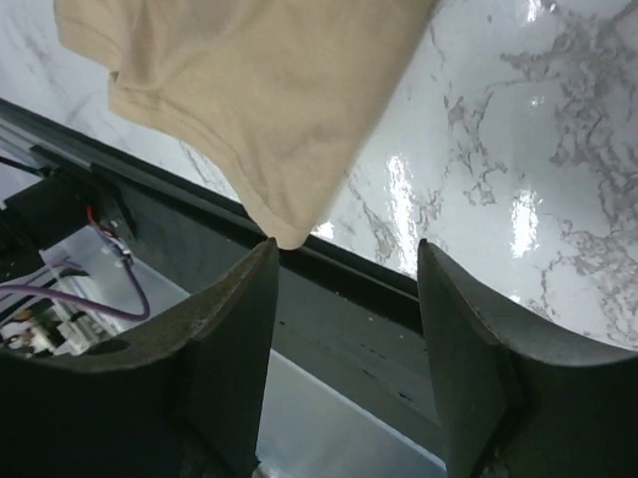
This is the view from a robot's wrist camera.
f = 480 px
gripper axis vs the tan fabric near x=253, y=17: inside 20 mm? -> no
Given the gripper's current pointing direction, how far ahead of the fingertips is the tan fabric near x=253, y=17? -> approx. 0.095 m
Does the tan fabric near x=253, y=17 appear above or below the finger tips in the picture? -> above
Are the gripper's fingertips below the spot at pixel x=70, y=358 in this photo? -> no
